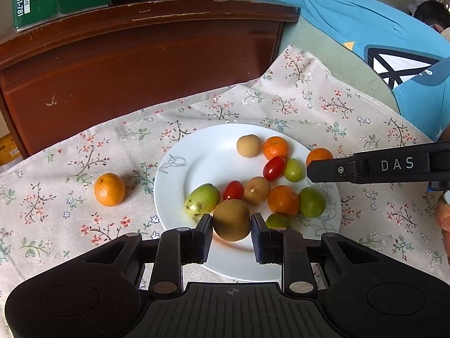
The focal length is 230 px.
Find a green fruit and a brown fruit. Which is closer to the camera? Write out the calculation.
Green fruit: at (202, 200), depth ≈ 20.6 cm
Brown fruit: at (232, 219), depth ≈ 14.8 cm
Comparison: 14.8 < 20.6
Closer: brown fruit
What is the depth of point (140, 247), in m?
0.09
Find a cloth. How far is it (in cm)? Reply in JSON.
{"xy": [61, 228], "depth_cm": 18.4}
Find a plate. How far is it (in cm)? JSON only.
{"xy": [183, 172], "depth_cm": 24.9}
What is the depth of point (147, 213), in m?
0.22
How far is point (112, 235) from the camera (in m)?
0.19
